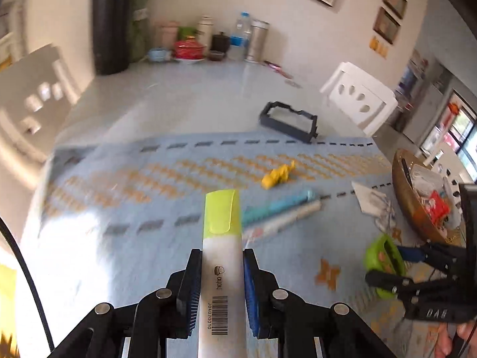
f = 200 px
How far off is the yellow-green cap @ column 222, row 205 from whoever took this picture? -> 13.2 cm
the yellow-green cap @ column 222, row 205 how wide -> 2.3 cm
